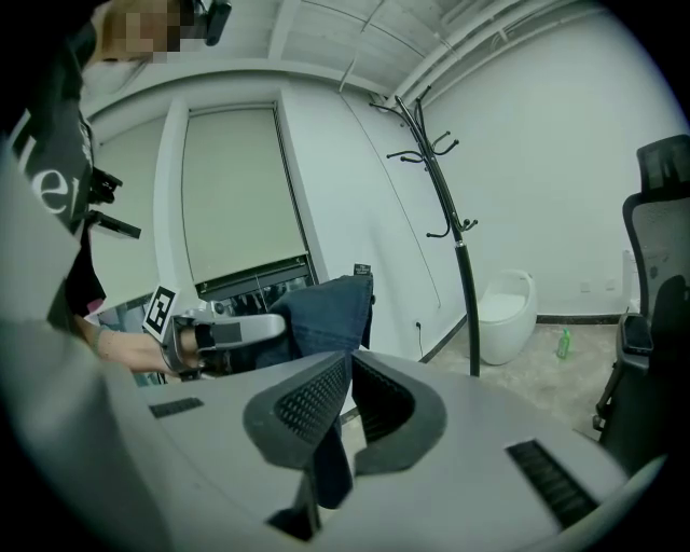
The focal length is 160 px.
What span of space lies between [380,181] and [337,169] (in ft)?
1.21

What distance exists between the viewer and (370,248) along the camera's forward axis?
1.10 metres

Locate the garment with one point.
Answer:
(323, 312)

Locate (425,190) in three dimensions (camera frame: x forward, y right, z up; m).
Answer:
(1.480, 0.814, 0.850)

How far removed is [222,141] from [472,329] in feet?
6.47

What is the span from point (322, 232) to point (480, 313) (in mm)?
1266

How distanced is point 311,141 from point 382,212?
0.73 m

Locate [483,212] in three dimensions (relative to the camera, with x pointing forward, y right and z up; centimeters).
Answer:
(128.7, 136.8, 59.7)

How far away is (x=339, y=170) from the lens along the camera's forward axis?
103.5 centimetres

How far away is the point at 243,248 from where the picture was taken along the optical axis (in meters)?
0.93

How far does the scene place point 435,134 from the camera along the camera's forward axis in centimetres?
137.0

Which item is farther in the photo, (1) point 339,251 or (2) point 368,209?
(2) point 368,209

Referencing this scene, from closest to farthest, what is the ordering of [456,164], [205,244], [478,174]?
[205,244], [478,174], [456,164]

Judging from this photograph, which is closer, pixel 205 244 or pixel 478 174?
pixel 205 244

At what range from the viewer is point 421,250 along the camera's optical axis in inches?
52.57

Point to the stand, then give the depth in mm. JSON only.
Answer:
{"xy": [463, 260], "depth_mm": 591}

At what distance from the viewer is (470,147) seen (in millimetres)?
1132

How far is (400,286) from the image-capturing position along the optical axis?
3.914ft

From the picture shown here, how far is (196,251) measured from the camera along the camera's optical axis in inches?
31.33
